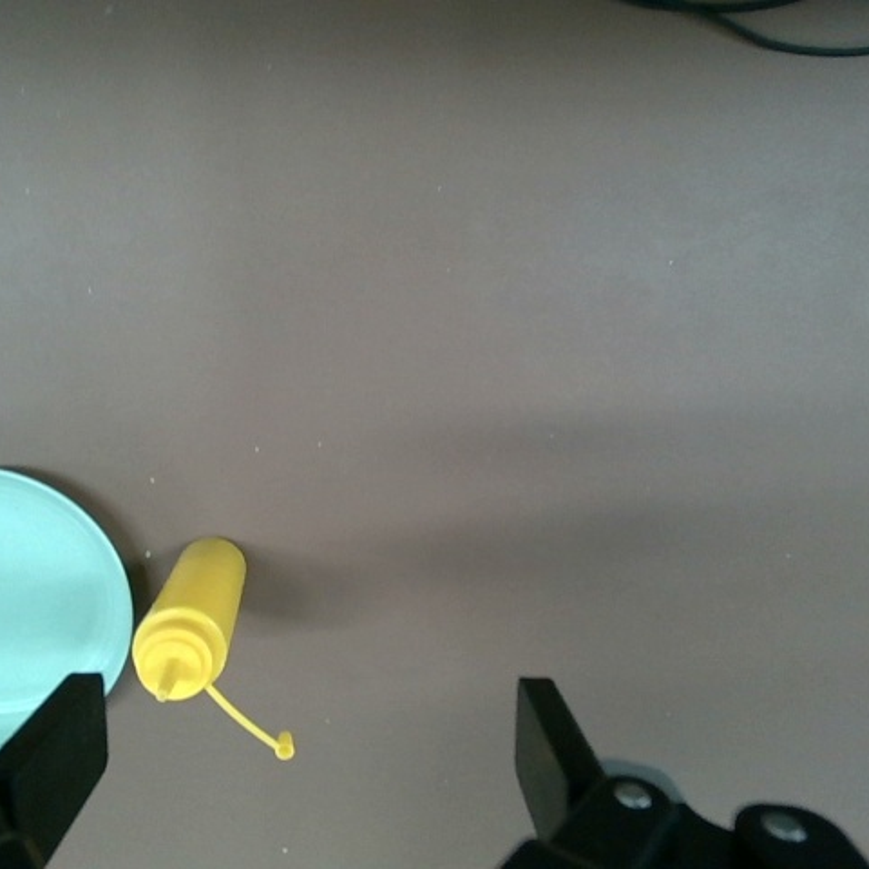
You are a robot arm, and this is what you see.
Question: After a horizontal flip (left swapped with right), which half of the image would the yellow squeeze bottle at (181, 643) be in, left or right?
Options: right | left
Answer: right

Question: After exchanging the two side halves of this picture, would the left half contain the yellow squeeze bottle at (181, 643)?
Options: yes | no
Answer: no

